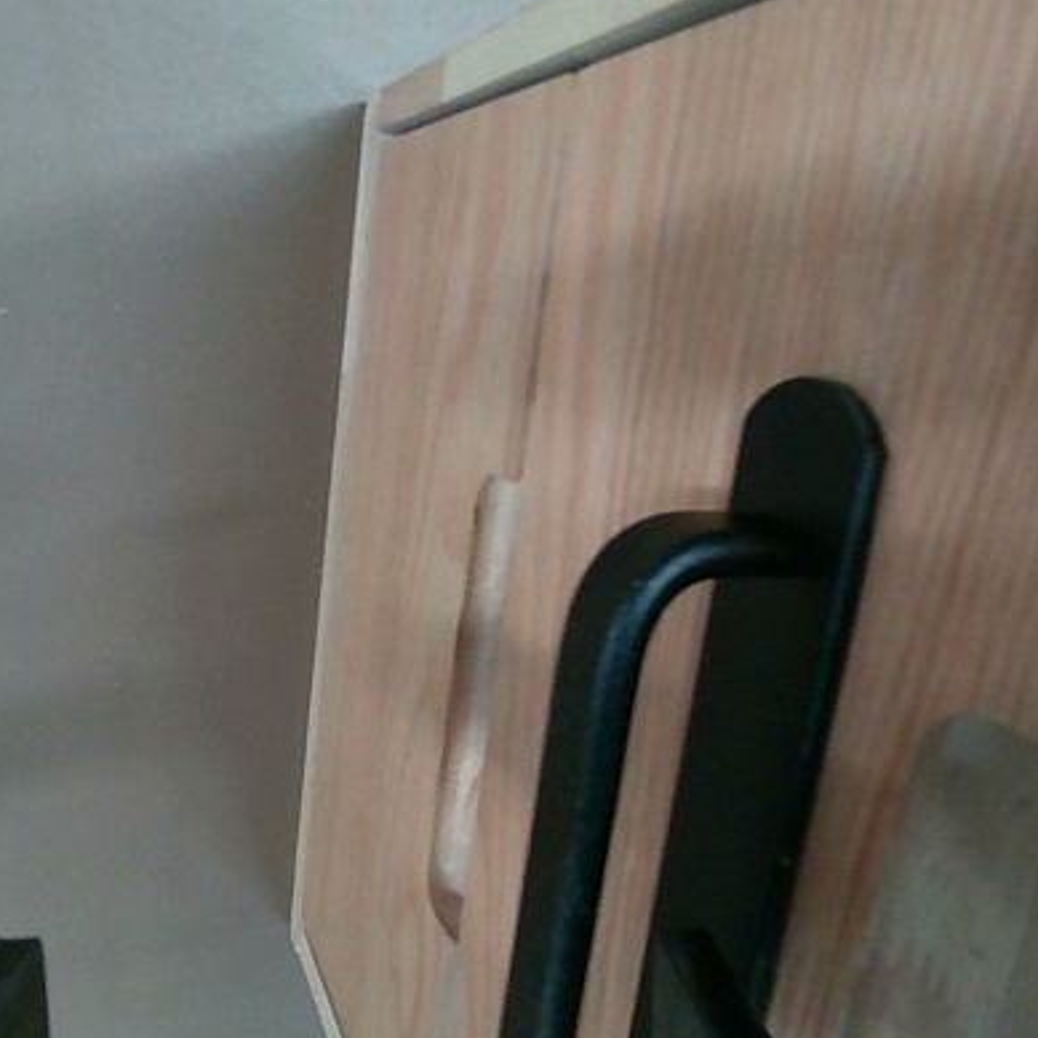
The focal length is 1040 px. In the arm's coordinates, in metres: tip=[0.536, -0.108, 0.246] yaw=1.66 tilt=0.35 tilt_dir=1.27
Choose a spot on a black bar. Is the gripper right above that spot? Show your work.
Black bar: at (588, 799)
Where the gripper would land: (176, 533)
Offset right in the image ≈ 0.030 m
Offset up in the image ≈ 0.024 m (measured in the arm's xy plane; from this camera angle, the point appears below the landing spot)
Image right, in the arm's axes = (cos(yaw), sin(yaw)) = (cos(1.66), sin(1.66)) = (-0.089, 0.996)
Image up, in the arm's axes = (-sin(yaw), cos(yaw)) = (-0.996, -0.089)
Move = offset right · image right + offset up · image up = 0.030 · (-0.089, 0.996) + 0.024 · (-0.996, -0.089) = (-0.027, 0.028) m
Goal = tip + move = (0.536, -0.108) + (-0.027, 0.028) = (0.509, -0.080) m
Distance to move = √((-0.027)² + 0.028²) = 0.039 m
Lined up (within 0.02 m)? 0.039 ≥ 0.02, so no
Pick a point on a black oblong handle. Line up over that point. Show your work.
Black oblong handle: at (775, 689)
Where the gripper would land: (176, 533)
Offset right in the image ≈ 0.060 m
Offset up in the image ≈ 0.037 m (measured in the arm's xy plane; from this camera angle, the point appears below the landing spot)
Image right, in the arm's axes = (cos(yaw), sin(yaw)) = (cos(1.66), sin(1.66)) = (-0.089, 0.996)
Image up, in the arm's axes = (-sin(yaw), cos(yaw)) = (-0.996, -0.089)
Move = offset right · image right + offset up · image up = 0.060 · (-0.089, 0.996) + 0.037 · (-0.996, -0.089) = (-0.042, 0.056) m
Goal = tip + move = (0.536, -0.108) + (-0.042, 0.056) = (0.494, -0.052) m
Distance to move = √((-0.042)² + 0.056²) = 0.070 m
Lined up before the move (within 0.02 m)? 0.070 ≥ 0.02, so no
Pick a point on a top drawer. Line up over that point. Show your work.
Top drawer: at (948, 316)
Where the gripper would land: (176, 533)
Offset right in the image ≈ 0.070 m
Offset up in the image ≈ 0.090 m
Image right, in the arm's axes = (cos(yaw), sin(yaw)) = (cos(1.66), sin(1.66)) = (-0.089, 0.996)
Image up, in the arm's axes = (-sin(yaw), cos(yaw)) = (-0.996, -0.089)
Move = offset right · image right + offset up · image up = 0.070 · (-0.089, 0.996) + 0.090 · (-0.996, -0.089) = (-0.096, 0.062) m
Goal = tip + move = (0.536, -0.108) + (-0.096, 0.062) = (0.440, -0.046) m
Distance to move = √((-0.096)² + 0.062²) = 0.114 m
Lined up before the move (within 0.02 m)? 0.114 ≥ 0.02, so no
